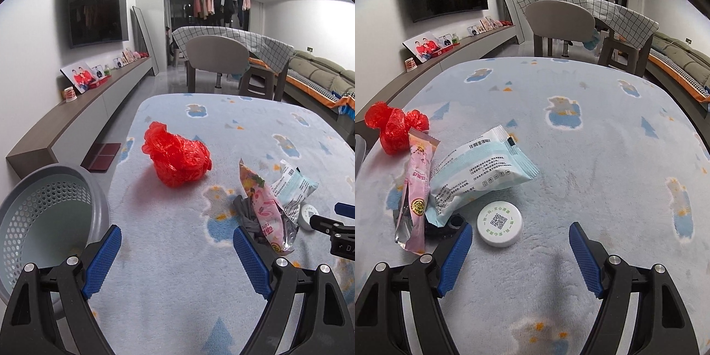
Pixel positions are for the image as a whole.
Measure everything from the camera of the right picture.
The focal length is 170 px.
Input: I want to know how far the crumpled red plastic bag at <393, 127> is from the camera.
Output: Approximately 15.9 cm.
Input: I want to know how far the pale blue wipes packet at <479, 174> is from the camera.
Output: Approximately 12.7 cm.
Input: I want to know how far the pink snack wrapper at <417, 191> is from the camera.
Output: Approximately 11.7 cm.
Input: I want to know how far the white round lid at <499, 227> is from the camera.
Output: Approximately 13.0 cm.
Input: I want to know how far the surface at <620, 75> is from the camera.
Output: Approximately 35.6 cm.
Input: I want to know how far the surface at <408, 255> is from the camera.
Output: Approximately 11.8 cm.
